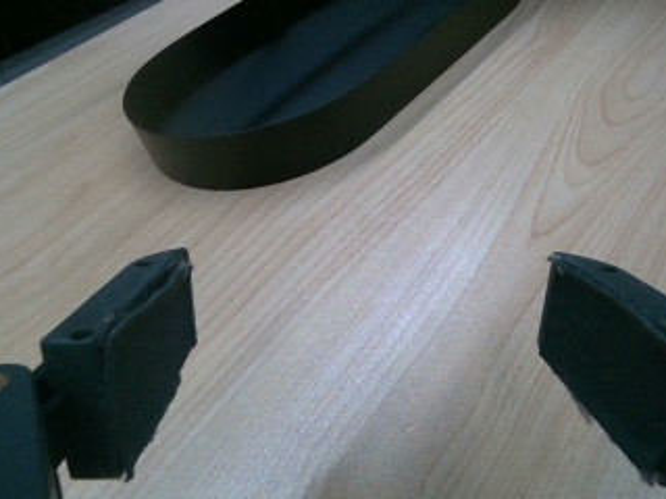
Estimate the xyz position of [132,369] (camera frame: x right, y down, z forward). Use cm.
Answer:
(-3.2, 1.9, 7.0)

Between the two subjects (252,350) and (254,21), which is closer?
(252,350)

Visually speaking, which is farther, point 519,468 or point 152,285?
point 519,468

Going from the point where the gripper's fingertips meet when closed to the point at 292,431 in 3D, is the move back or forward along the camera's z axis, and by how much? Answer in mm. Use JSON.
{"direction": "forward", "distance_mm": 20}

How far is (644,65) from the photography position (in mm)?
221

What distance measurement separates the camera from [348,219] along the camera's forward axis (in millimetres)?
189

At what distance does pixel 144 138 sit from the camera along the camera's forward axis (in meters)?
0.22

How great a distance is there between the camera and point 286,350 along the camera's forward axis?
152mm

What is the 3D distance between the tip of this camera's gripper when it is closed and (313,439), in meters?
0.05

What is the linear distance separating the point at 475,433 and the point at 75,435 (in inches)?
3.88

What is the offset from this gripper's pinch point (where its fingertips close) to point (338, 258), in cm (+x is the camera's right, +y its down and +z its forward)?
(-0.5, -0.4, 6.2)

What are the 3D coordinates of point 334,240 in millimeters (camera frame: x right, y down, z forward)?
(0, -4, 183)

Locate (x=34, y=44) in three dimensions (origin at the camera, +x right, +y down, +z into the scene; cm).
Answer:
(-81.0, -55.6, 119.6)

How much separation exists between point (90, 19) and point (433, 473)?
1455mm

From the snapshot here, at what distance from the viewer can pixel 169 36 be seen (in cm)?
38.9

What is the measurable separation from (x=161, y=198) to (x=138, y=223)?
0.02 m

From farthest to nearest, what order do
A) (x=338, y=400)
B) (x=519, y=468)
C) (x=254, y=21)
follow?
(x=254, y=21), (x=338, y=400), (x=519, y=468)

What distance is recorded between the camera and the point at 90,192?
0.799 feet

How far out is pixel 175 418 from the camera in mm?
143

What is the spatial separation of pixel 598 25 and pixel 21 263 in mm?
329

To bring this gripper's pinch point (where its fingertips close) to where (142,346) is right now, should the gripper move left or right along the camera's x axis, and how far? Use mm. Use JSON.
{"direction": "left", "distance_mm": 38}

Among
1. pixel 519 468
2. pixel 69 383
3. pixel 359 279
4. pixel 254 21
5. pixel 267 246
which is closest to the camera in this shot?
pixel 69 383

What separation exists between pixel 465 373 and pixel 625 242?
0.244ft

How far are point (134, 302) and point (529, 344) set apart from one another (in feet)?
0.37

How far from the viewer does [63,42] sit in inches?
44.87

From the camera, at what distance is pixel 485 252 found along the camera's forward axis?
16.4 cm
